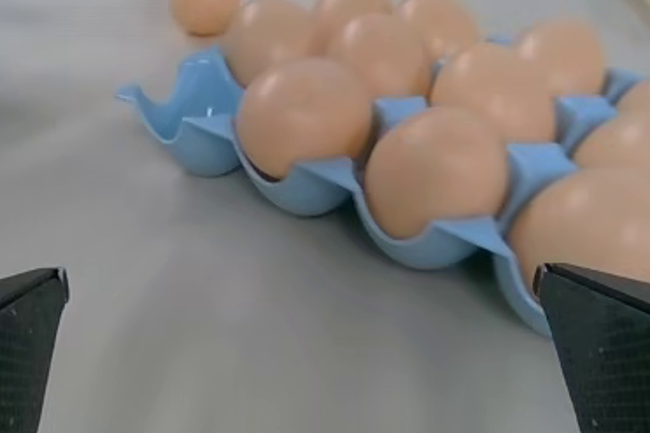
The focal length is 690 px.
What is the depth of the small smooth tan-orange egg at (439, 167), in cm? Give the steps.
Actual size ≈ 4.4 cm
Edge pixels: (365, 188), (503, 149)
Size in pixels = √((503 - 365)² + (188 - 149)²) = 143 px
Distance from the camera = focal length · actual size / size in pixels = 690 · 4.4 / 143 = 21.2 cm
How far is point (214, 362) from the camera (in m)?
0.201
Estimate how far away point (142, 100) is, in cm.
27.4
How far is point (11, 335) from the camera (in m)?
0.082
